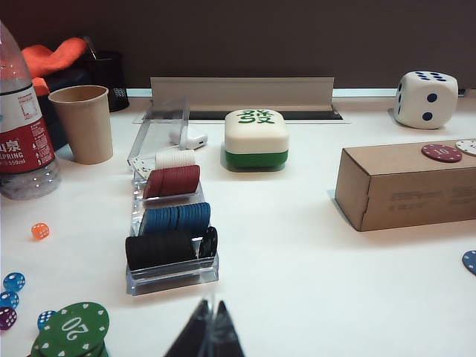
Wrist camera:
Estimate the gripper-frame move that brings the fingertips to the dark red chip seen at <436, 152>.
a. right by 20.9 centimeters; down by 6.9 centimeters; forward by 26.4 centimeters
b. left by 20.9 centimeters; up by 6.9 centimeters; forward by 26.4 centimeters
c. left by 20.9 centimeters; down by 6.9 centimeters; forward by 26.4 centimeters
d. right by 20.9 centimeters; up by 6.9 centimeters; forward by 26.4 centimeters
a.
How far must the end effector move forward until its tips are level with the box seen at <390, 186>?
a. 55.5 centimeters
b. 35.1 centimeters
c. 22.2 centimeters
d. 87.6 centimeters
c.
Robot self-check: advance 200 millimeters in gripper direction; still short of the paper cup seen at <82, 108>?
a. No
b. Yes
b.
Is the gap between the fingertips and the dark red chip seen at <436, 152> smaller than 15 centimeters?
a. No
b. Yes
a.
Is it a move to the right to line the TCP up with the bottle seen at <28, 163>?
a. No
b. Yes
a.
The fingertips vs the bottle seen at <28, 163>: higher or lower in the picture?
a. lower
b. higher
a.
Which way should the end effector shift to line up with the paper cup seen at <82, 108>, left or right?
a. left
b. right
a.
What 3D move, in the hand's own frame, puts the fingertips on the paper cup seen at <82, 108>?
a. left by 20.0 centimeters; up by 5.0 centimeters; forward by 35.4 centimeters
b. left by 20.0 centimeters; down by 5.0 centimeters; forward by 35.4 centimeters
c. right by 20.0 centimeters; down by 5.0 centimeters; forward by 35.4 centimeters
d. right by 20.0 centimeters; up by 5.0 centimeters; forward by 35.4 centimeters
b.
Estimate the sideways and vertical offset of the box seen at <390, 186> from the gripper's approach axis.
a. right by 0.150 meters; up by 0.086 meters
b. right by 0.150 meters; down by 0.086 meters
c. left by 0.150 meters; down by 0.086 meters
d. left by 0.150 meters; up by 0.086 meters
b.
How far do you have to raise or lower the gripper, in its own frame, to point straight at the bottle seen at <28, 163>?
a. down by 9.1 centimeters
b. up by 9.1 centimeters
a.
